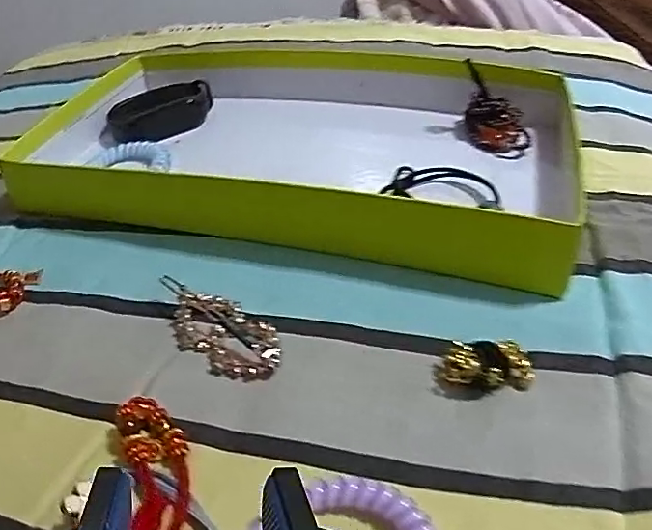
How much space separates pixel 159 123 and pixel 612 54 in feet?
1.166

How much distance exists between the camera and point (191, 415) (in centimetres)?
18.7

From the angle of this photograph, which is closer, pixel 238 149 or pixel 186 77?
pixel 238 149

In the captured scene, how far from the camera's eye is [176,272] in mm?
246

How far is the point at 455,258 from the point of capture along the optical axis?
0.225 meters

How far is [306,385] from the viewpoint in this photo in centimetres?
19.6

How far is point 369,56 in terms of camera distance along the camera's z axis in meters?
0.341

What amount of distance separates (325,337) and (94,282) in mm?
107

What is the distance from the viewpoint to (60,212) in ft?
0.927

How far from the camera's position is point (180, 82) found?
1.264ft

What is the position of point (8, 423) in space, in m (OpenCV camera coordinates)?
(-0.113, 0.056, 0.185)

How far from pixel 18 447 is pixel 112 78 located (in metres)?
0.268

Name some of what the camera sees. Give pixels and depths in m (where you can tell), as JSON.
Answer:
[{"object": "purple coil tie", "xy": [378, 512]}, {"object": "dark red ornament", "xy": [491, 121], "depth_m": 0.307}, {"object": "rhinestone hair clip", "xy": [227, 337], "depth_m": 0.213}, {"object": "lime green tray", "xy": [294, 210], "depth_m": 0.236}]

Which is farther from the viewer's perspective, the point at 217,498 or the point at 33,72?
the point at 33,72

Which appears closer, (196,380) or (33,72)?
(196,380)

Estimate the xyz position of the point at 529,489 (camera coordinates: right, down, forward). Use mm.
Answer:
(63, 63, 161)

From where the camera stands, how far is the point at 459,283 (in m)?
0.230

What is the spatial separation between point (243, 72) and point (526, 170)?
0.616ft
